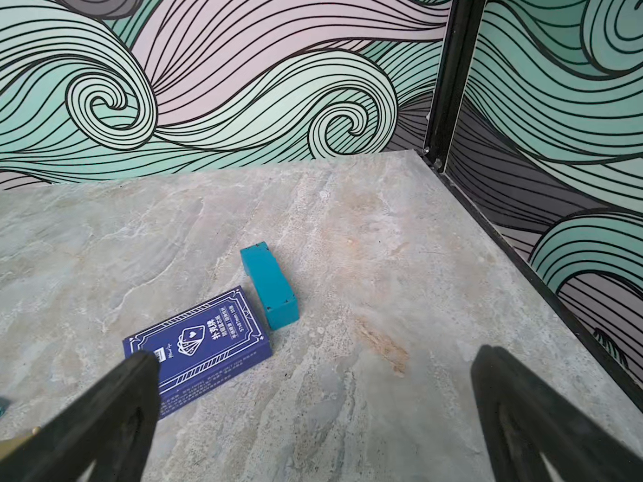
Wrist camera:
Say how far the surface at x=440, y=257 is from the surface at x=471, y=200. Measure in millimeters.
roughly 140 mm
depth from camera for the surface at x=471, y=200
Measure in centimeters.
roughly 43.0 cm
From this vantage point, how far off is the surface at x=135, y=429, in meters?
roughly 0.082 m
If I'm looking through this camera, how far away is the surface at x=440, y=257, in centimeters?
roughly 33.5 cm
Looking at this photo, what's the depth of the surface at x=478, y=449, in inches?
roughly 7.7 in
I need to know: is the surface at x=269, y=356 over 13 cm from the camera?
yep
